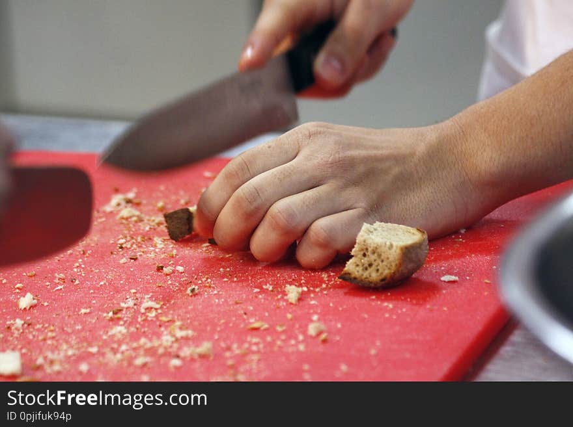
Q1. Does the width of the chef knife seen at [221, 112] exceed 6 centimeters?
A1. no

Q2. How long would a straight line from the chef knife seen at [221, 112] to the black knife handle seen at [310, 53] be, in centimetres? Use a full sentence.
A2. distance from the chef knife seen at [221, 112] to the black knife handle seen at [310, 53] is roughly 11.5 centimeters

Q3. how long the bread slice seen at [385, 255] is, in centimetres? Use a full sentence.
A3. Based on the photo, the length of the bread slice seen at [385, 255] is estimated at 5.0 centimeters.

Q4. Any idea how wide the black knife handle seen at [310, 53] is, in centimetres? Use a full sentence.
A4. The true width of the black knife handle seen at [310, 53] is 3.0 centimeters.

